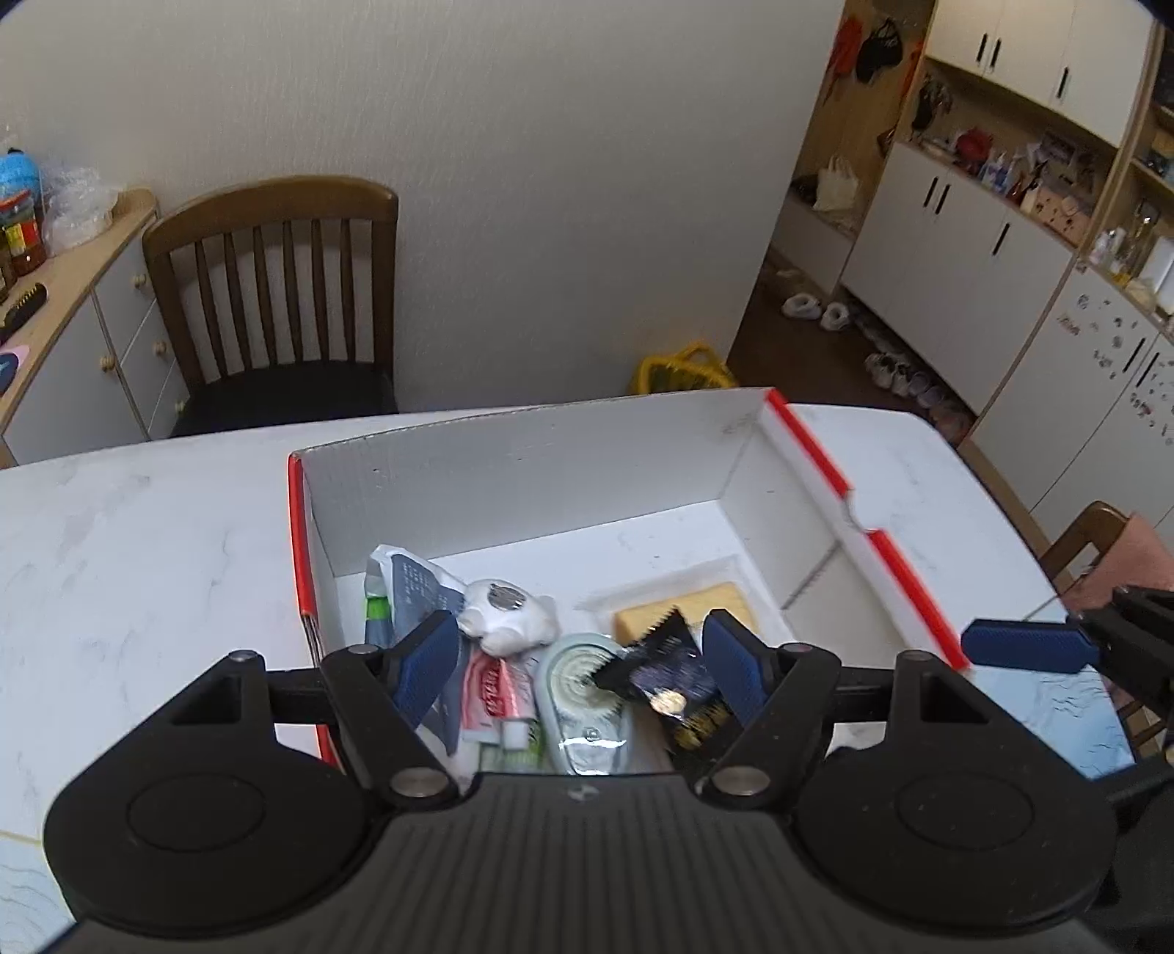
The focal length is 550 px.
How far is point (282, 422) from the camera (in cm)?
83.0
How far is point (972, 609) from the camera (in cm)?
37.6
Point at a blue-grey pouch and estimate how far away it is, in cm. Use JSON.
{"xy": [415, 580], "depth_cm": 25.5}
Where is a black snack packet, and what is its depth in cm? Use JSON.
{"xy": [676, 676], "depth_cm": 23.5}
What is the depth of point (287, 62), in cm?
57.5
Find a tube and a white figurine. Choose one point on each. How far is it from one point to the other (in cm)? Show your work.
Tube: at (492, 683), depth ≈ 24.9 cm
White figurine: at (507, 617), depth ≈ 26.3 cm
Gap in the image plane ≈ 3.1 cm
Depth gap = 26.3 - 24.9 = 1.4 cm
Total distance = √(gap in the image plane² + depth gap²) = √(3.1² + 1.4²) = 3.4 cm
